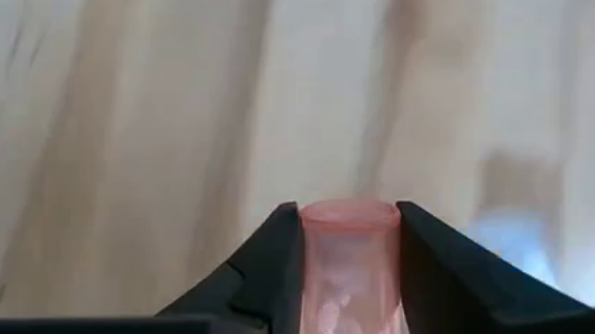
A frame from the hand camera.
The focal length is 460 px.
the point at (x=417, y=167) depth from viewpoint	16.3 cm.
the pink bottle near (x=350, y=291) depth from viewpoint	9.5 cm.
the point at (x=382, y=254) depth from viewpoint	9.4 cm.
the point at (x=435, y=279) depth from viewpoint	7.5 cm.
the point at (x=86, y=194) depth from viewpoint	13.3 cm.
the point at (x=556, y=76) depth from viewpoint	18.2 cm.
